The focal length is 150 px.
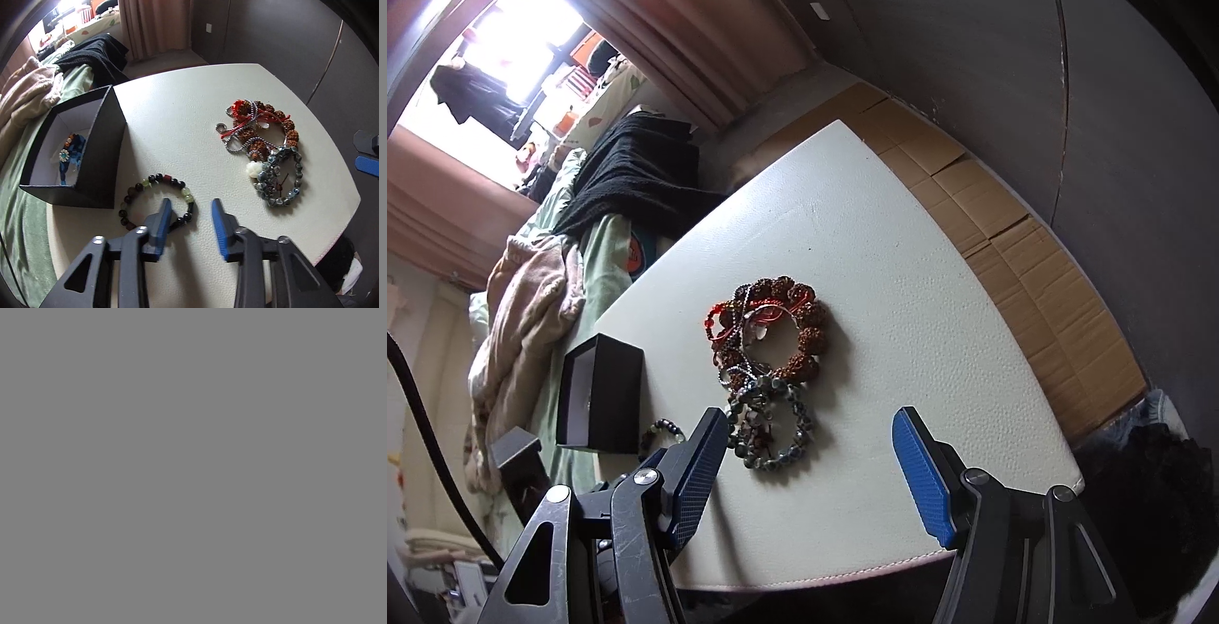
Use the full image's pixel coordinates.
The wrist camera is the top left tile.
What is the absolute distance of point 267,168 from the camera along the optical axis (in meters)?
0.119

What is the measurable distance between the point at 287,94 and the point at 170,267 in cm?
31.0

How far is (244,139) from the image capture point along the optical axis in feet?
0.474

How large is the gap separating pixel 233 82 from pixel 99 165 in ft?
0.756

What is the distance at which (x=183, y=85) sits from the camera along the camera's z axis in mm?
206

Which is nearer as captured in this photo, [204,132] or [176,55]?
[204,132]

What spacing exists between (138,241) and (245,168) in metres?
0.118

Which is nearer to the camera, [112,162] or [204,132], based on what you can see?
[112,162]

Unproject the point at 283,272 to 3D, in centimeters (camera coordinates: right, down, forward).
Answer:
(4.2, 4.9, 4.2)

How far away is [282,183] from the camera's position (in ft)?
0.425

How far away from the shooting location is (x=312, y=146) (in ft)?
0.501

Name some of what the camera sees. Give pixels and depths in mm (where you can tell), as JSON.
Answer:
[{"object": "small flower charm", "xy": [67, 155], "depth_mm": 118}, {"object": "grey-blue glass bead bracelet", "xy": [282, 177]}, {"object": "cream leather-grain tabletop", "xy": [178, 118], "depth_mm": 172}]

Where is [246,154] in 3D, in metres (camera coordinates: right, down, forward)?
(0.060, -0.011, 0.148)

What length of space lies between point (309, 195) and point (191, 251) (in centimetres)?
14.1

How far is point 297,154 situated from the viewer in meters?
0.126

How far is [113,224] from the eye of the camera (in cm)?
11.4

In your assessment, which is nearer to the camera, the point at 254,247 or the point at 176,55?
the point at 254,247

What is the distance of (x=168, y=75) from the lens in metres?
0.223
